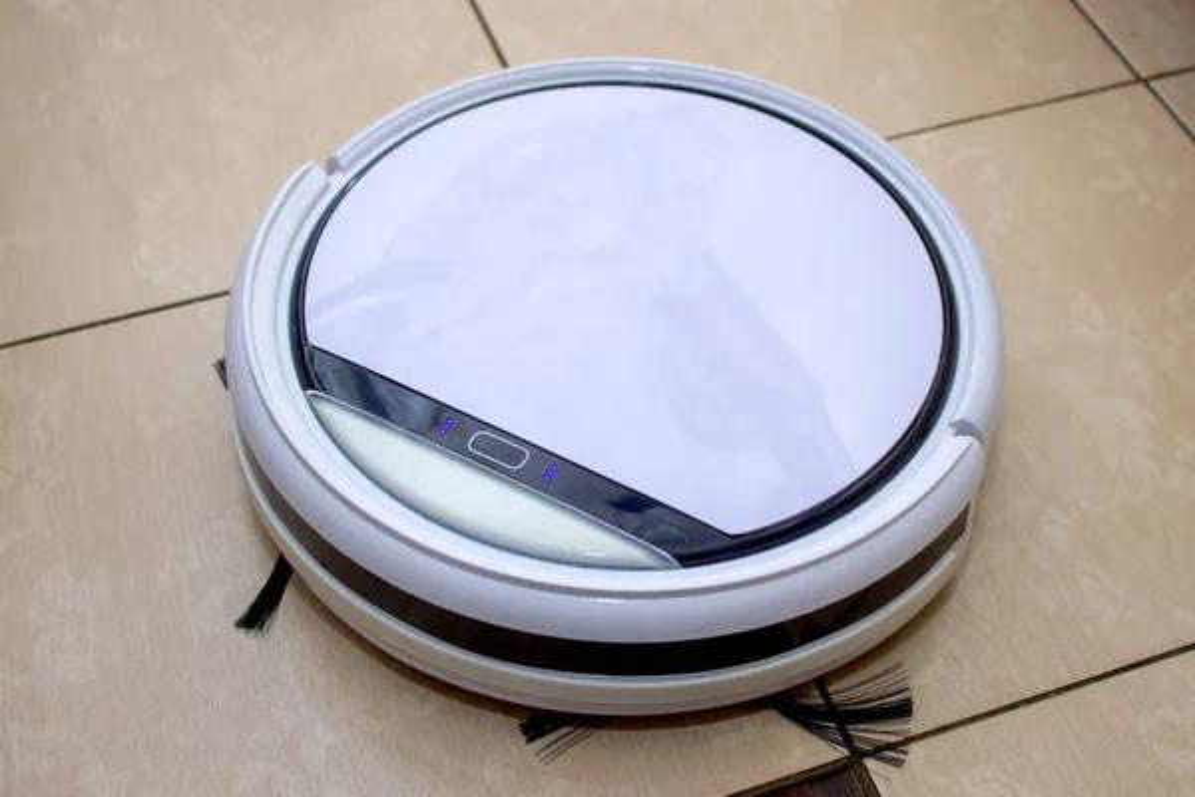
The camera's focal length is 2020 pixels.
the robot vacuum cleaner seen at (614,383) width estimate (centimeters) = 29.9
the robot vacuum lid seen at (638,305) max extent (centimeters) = 26.0
